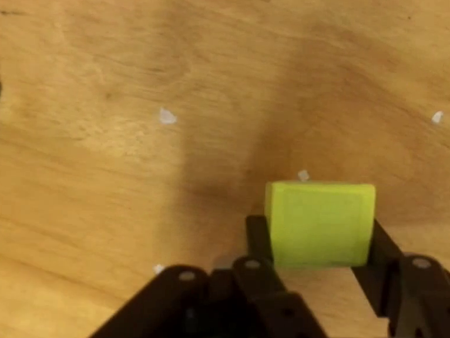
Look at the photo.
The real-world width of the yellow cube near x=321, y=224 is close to 3.7 centimetres.
